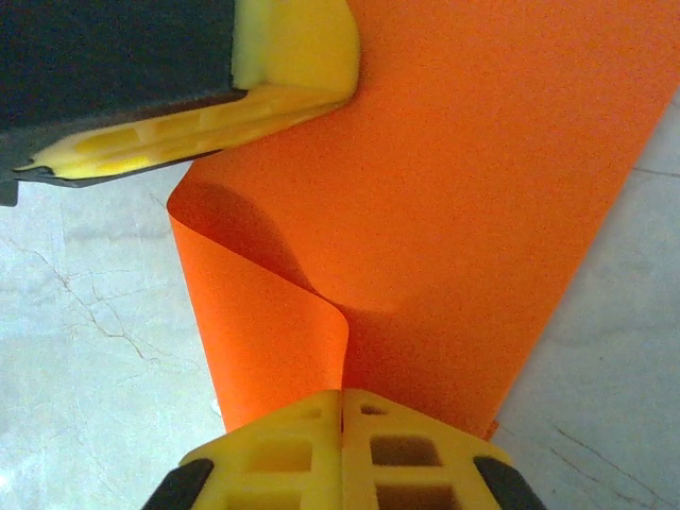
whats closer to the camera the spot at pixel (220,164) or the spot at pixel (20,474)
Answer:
The spot at pixel (220,164).
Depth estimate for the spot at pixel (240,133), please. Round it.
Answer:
9 cm.
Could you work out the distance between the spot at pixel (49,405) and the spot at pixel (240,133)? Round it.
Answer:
16 cm.
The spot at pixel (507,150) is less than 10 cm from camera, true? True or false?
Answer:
True.
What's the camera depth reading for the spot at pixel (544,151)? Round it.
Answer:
7 cm.
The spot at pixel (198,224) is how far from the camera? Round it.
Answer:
12 cm.
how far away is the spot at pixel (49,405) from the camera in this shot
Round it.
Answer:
18 cm.
